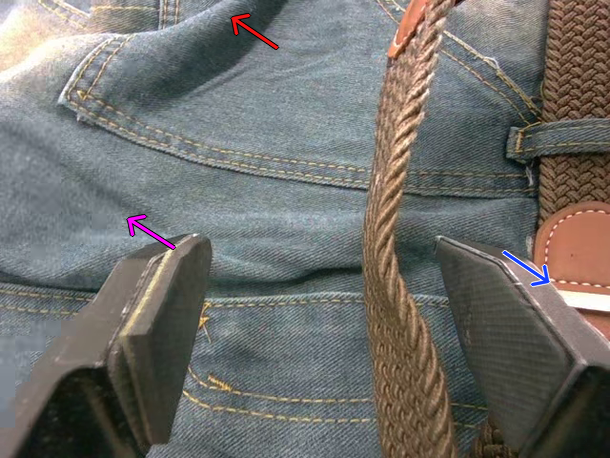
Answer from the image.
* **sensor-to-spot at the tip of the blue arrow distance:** 3 inches.
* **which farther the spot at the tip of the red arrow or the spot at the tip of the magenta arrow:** The spot at the tip of the red arrow.
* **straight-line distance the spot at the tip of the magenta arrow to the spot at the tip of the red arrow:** 4 inches.
